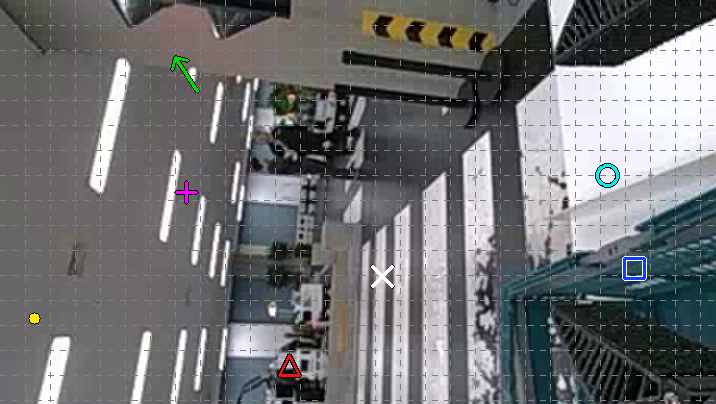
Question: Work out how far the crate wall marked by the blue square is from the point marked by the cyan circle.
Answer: Roughly 0.22 m.

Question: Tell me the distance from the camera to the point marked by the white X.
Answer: It's roughly 5.05 m from the lens.

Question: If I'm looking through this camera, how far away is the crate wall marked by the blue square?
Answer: The depth is 0.33 m.

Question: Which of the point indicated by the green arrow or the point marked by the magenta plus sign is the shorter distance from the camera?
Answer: That would be the point indicated by the green arrow.

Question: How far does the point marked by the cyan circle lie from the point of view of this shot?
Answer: Around 0.52 m.

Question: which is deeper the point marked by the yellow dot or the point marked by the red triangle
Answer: My answer is the point marked by the red triangle.

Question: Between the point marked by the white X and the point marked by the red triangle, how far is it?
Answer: Approximately 5.05 m.

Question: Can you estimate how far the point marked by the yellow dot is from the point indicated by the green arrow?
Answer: I get 2.00 m.

